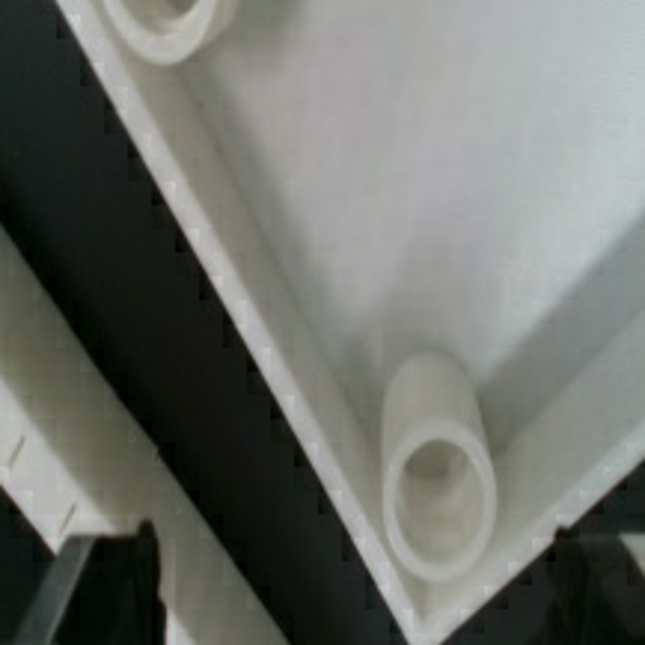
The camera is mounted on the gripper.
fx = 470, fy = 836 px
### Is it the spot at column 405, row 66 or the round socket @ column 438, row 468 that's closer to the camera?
spot at column 405, row 66

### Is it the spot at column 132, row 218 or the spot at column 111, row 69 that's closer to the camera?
spot at column 111, row 69

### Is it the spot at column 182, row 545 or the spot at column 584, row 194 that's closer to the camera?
spot at column 584, row 194

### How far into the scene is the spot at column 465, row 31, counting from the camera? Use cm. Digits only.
12.9

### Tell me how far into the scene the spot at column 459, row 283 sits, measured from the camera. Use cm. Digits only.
14.7

